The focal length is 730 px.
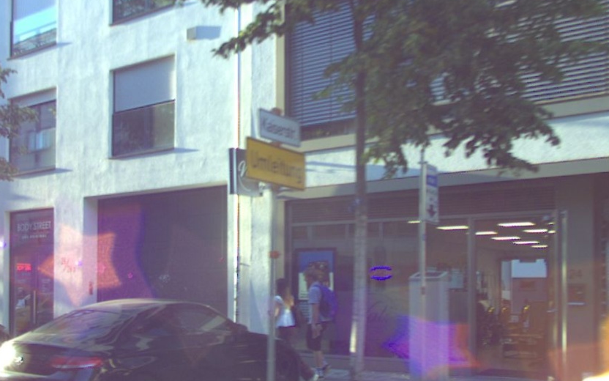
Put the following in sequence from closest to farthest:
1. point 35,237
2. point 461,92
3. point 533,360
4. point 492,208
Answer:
1. point 461,92
2. point 492,208
3. point 533,360
4. point 35,237

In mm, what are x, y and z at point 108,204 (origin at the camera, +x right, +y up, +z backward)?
(-4571, -275, -16741)

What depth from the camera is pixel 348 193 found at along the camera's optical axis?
12962 mm

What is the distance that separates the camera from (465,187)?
41.1 feet

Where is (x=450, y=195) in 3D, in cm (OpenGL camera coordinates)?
(230, -12, -1266)

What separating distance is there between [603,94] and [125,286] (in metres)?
9.88

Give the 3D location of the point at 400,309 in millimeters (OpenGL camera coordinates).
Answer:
(1566, -1948, -12674)

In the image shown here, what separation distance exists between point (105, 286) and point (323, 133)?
250 inches

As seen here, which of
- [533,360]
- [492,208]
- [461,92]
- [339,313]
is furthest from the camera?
[533,360]

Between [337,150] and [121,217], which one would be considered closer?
[337,150]

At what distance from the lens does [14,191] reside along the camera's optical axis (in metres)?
17.8

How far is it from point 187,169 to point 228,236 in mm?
1713

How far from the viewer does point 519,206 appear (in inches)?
484

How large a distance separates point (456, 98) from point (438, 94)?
1.00 feet

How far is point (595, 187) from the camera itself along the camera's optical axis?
11.8 metres

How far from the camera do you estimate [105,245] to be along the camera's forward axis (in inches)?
654

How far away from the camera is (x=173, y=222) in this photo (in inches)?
617

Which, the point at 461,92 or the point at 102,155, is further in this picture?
the point at 102,155

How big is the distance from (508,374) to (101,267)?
9.00m

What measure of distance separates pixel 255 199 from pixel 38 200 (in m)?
6.50

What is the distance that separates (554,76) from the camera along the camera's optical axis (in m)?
7.12

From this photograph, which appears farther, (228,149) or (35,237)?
(35,237)

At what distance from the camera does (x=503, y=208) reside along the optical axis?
12.4m
